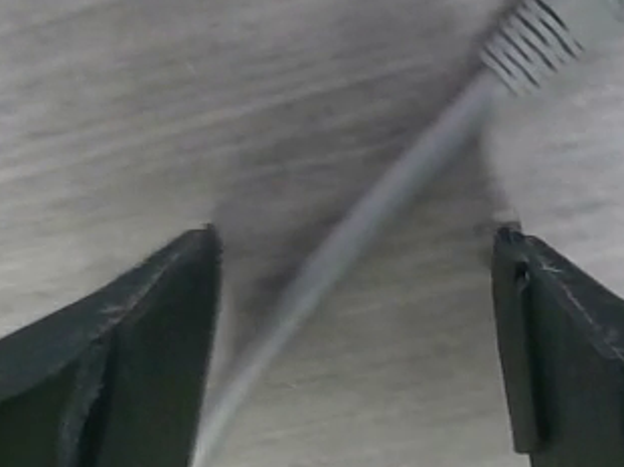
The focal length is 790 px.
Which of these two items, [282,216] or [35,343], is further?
[282,216]

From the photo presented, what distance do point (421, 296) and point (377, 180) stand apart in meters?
0.03

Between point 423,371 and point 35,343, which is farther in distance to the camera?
point 423,371

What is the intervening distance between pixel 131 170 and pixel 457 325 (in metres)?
0.07

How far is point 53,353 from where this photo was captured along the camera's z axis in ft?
0.30

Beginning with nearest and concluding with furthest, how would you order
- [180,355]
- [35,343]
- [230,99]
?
[35,343]
[180,355]
[230,99]

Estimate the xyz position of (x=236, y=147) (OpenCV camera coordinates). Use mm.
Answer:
(-14, -17, 152)

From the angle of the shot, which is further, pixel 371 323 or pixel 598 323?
pixel 371 323

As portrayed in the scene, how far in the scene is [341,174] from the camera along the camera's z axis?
15.0 cm

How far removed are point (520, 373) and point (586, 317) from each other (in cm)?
3.5

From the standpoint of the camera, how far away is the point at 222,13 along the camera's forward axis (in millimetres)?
146

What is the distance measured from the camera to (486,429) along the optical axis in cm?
15.9

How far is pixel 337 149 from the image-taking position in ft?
0.49

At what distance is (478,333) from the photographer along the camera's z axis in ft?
0.51

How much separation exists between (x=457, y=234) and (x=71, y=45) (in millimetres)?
82

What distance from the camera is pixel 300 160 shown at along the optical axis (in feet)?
0.49

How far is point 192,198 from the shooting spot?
155mm

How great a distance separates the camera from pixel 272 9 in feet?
0.47

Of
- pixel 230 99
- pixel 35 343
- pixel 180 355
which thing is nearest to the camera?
pixel 35 343

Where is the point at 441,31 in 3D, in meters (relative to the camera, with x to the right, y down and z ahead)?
(0.024, -0.037, 0.141)

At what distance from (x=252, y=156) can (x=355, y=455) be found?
0.212 ft

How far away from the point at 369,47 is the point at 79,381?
8.4cm

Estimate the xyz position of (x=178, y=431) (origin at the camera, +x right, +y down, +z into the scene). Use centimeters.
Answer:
(-2.0, 3.0, 12.3)
